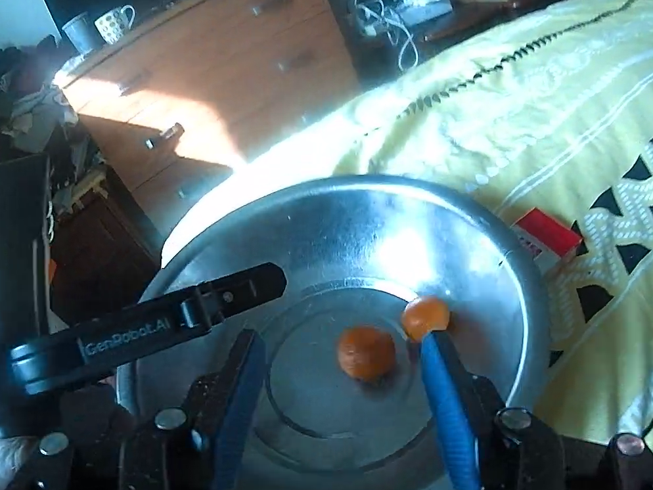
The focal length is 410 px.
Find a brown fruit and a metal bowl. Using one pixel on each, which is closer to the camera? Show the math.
Brown fruit: pixel (362, 351), depth ≈ 27.2 cm
Metal bowl: pixel (341, 464), depth ≈ 24.5 cm
Compare the depths: 24.5 < 27.2
Answer: metal bowl
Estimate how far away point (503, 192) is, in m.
0.387
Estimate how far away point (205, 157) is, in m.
1.102
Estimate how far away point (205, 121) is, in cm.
105.0
